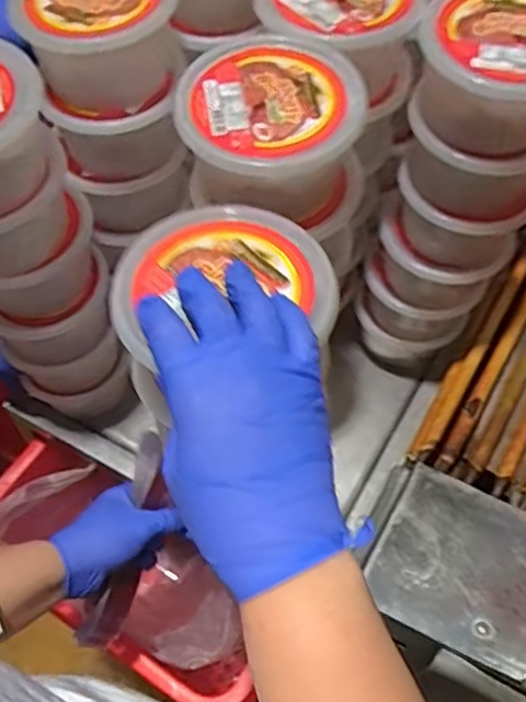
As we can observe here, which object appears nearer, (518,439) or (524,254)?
(518,439)

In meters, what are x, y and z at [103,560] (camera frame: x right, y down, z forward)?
(-0.131, 0.173, 0.562)

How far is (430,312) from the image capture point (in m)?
0.69

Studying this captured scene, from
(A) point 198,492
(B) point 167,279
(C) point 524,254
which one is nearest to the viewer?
(A) point 198,492

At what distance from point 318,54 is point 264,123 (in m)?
0.07

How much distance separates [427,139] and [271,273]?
22.0cm

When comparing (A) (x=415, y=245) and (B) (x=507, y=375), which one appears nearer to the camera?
(A) (x=415, y=245)

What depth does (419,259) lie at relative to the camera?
646mm

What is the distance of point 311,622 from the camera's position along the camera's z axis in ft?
0.94

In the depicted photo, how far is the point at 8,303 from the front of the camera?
0.56 metres

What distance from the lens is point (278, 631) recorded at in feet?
0.95

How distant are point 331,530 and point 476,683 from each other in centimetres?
32.7

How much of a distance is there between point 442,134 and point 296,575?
0.37 m

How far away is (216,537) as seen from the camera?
0.975 feet

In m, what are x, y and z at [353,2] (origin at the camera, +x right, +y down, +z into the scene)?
(0.063, -0.242, 0.520)

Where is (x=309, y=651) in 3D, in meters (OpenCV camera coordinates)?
(0.020, 0.126, 0.285)

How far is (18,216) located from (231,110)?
0.17 meters

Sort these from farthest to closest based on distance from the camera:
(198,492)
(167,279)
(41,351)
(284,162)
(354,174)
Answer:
(41,351), (354,174), (284,162), (167,279), (198,492)

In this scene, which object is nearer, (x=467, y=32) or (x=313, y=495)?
(x=313, y=495)

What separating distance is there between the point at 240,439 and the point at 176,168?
0.36 m

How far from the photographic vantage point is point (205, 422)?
30.7 centimetres

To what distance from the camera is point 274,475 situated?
0.30m

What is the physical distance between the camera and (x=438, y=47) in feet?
1.66
